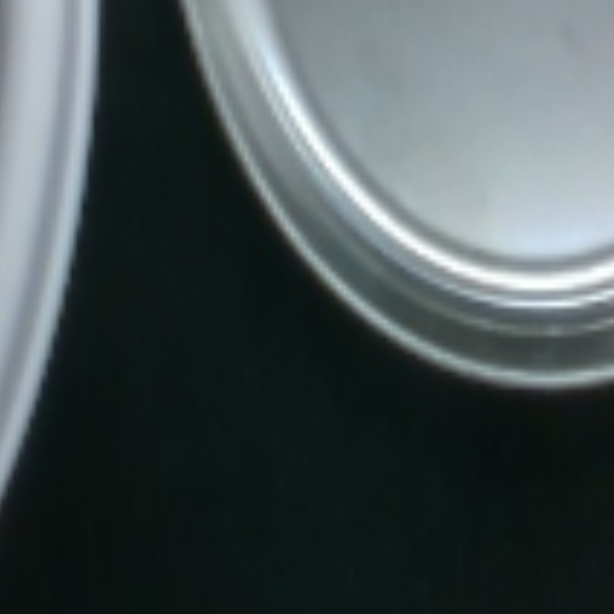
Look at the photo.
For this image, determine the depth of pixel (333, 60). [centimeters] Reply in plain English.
Looks like 32.1 cm.
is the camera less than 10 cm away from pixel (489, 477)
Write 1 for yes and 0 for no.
0
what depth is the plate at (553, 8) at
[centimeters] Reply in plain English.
It's about 32.1 cm away.
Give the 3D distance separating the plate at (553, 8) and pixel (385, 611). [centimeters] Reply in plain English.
They're about 9.8 cm apart.
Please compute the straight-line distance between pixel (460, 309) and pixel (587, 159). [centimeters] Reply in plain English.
Approximately 3.7 cm.
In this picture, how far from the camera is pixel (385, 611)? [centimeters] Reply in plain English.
That's 31.6 cm.
